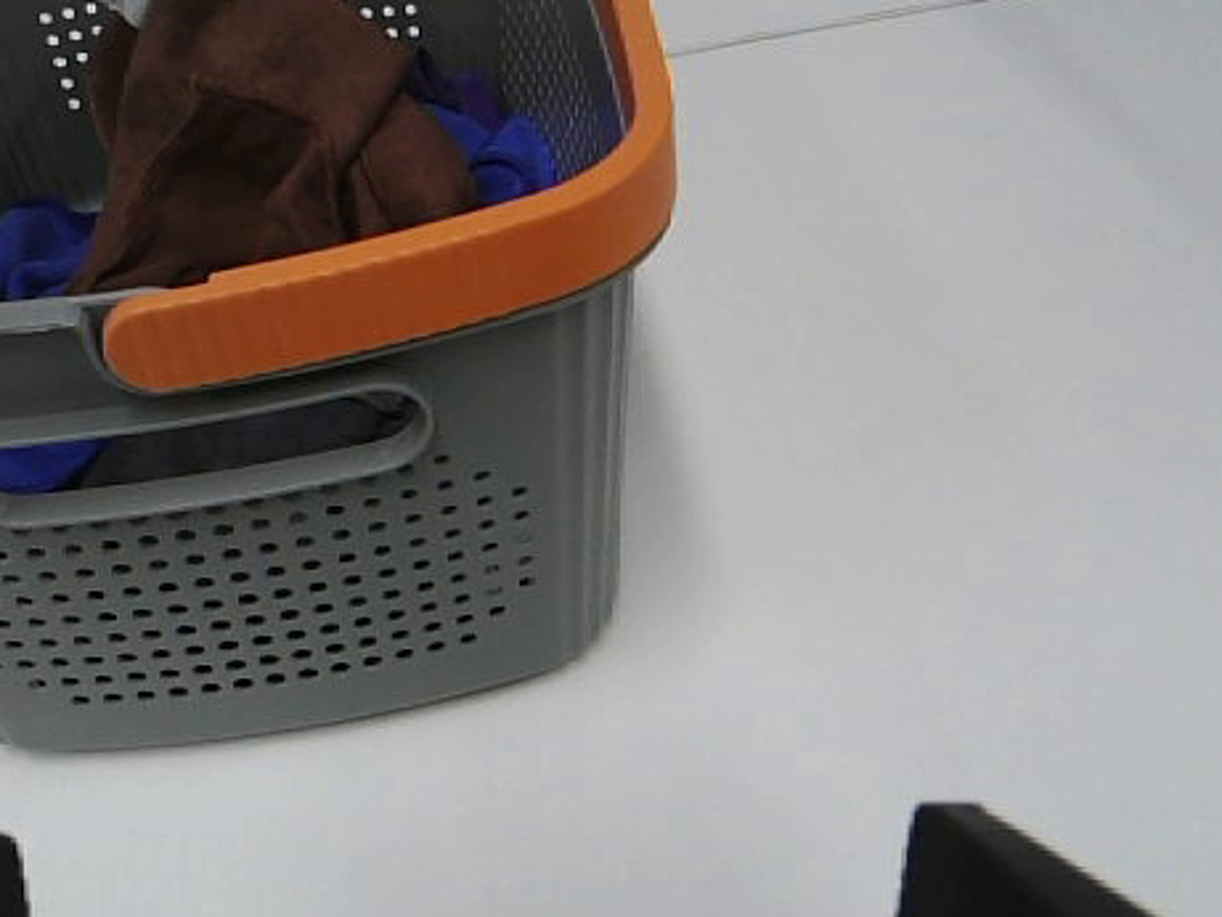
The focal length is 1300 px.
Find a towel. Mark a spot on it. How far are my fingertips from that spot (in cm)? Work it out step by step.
Where the fingertips would meet: pixel (450, 911), depth ≈ 12.1 cm
Towel: pixel (258, 125), depth ≈ 48.3 cm
Forward = object depth - fingertip depth = 48.3 - 12.1 = 36.2 cm
Right of the fingertips ≈ -7.1 cm
Down from the fingertips ≈ -19.4 cm
Total distance = sqrt(forward^2 + right^2 + down^2) = sqrt(36.2^2 + (-7.1)^2 + (-19.4)^2) = 41.7 cm
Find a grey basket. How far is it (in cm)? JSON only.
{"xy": [274, 587], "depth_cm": 37.5}
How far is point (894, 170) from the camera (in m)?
0.620
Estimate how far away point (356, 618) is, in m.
0.391
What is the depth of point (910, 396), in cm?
51.9
